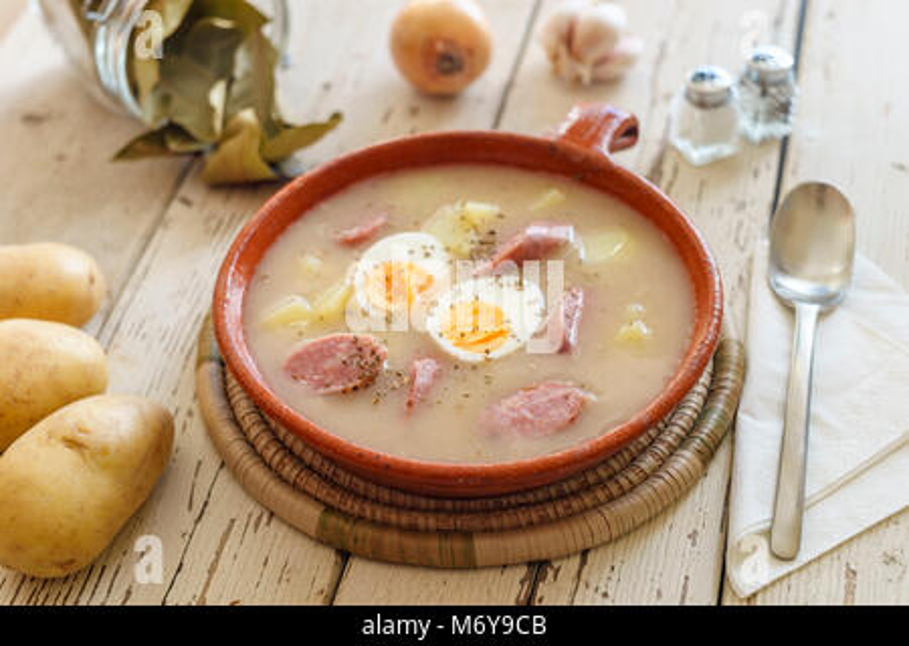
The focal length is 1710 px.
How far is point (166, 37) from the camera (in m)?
0.86
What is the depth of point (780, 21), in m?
0.94
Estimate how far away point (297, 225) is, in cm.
77.9
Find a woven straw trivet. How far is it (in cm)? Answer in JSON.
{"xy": [467, 517], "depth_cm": 68.1}
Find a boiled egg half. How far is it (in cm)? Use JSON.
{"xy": [485, 317], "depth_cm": 73.7}
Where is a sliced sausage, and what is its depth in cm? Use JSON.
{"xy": [536, 410], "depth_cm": 68.6}
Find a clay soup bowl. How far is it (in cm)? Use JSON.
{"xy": [508, 150], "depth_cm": 79.4}
